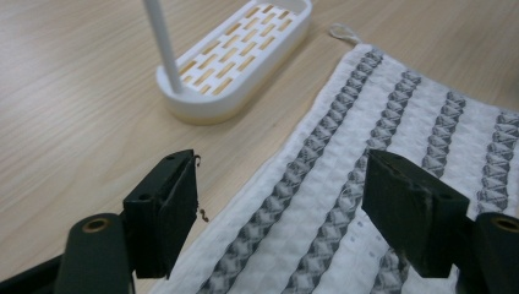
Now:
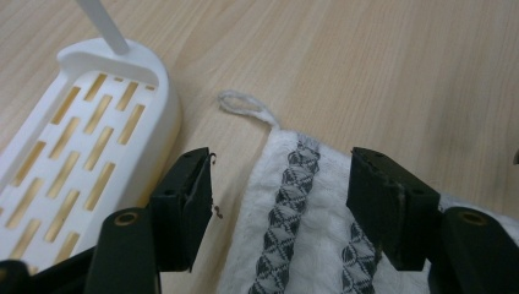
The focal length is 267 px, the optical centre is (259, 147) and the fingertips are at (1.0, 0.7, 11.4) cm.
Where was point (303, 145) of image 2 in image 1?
[374, 51]
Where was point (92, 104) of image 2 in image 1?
[265, 15]
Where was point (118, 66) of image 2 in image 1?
[282, 1]
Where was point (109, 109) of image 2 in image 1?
[274, 18]
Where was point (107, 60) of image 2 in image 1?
out of view
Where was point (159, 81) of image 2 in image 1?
[307, 5]
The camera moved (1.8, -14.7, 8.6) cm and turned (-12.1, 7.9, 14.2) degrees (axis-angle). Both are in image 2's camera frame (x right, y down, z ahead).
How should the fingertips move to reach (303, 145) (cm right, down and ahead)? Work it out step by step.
In image 1: (374, 51)
Lens distortion: small
Corrected for the turn = (374, 51) rotated by (12.1, -7.9, -14.2) degrees = (308, -36)
Parallax in y = -36 - 145 = -181 px
Pixels from centre = -36 - 147 = -183 px
Depth = (focal length × move down - pixels from centre × move ahead) / parallax = (267 × (-14.7) - (-183) × 8.6) / (-181) = (-3924.9 - (-1573.8)) / (-181) = -2351.1 / (-181) = 13.0 cm
Right of the camera = (x - centre x) × depth / focal length = (303 - 259) × 13.0 / 267 = 2.1 cm
Down from the camera = (y - centre y) × depth / focal length = (145 - 147) × 13.0 / 267 = -0.1 cm
Offset = (right, down, depth) - fingertips = (2.1, -0.1, 13.0) - (1.0, 0.7, 11.4) = (1.1, -0.8, 1.6) cm
Between the fingers? no
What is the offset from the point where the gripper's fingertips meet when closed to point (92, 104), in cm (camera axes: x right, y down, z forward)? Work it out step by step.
In image 1: (265, 15)
Lens distortion: small
Corrected for the turn = (265, 15) rotated by (12.1, -7.9, -14.2) degrees = (181, -59)
Parallax in y = -59 - 104 = -163 px
Pixels from centre = -59 - 147 = -206 px
Depth = (focal length × move down - pixels from centre × move ahead) / parallax = (267 × (-14.7) - (-206) × 8.6) / (-163) = (-3924.9 - (-1771.6)) / (-163) = -2153.3 / (-163) = 13.2 cm
Right of the camera = (x - centre x) × depth / focal length = (92 - 259) × 13.2 / 267 = -8.3 cm
Down from the camera = (y - centre y) × depth / focal length = (104 - 147) × 13.2 / 267 = -2.1 cm
Offset = (right, down, depth) - fingertips = (-8.3, -2.1, 13.2) - (1.0, 0.7, 11.4) = (-9.3, -2.8, 1.8) cm
Between the fingers? no
